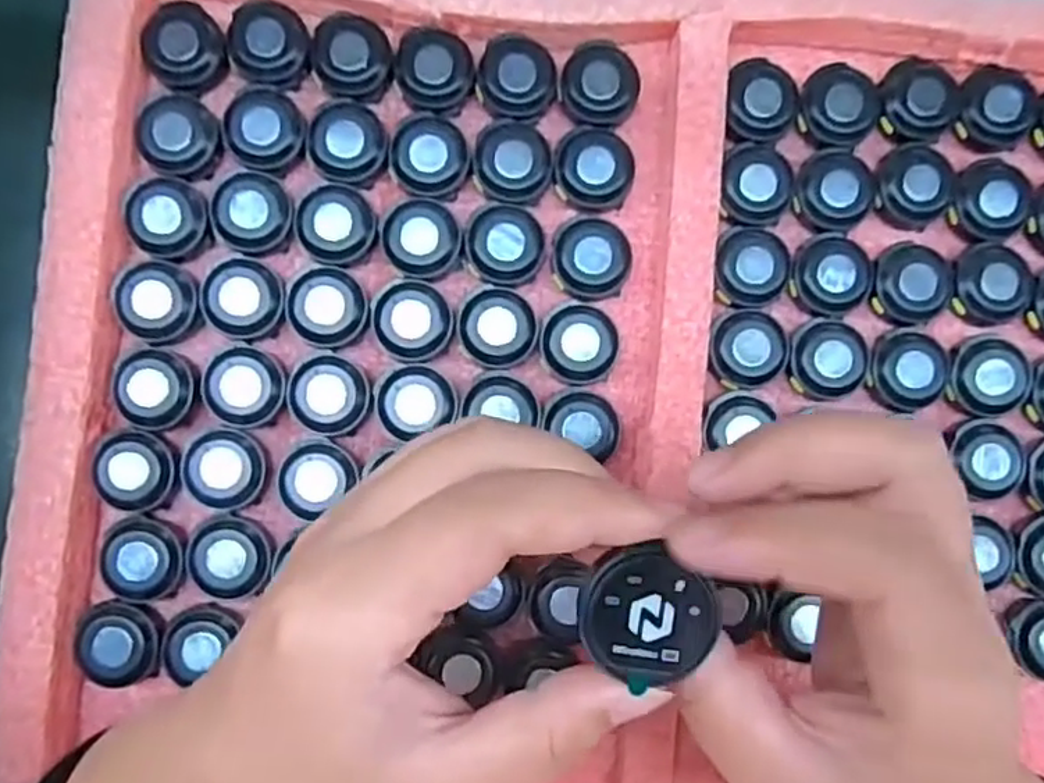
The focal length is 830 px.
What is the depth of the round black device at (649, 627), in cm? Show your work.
Edges: (639, 542), (639, 695)
True size ≈ 3.2 cm
Size in the image = 695 - 542 = 153 px
Distance from the camera = focal length · true size / size in the image = 830 · 3.2 / 153 = 17.4 cm
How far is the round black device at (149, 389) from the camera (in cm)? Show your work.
Edges: (112, 389), (195, 389)
True size ≈ 3.0 cm
Size in the image = 195 - 112 = 83 px
Distance from the camera = focal length · true size / size in the image = 830 · 3.0 / 83 = 30.0 cm
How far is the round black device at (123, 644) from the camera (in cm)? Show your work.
Edges: (116, 600), (116, 687)
True size ≈ 3.1 cm
Size in the image = 687 - 600 = 87 px
Distance from the camera = focal length · true size / size in the image = 830 · 3.1 / 87 = 29.6 cm
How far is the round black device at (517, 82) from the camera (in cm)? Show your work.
Edges: (515, 34), (515, 119)
True size ≈ 3.1 cm
Size in the image = 119 - 34 = 85 px
Distance from the camera = focal length · true size / size in the image = 830 · 3.1 / 85 = 30.3 cm
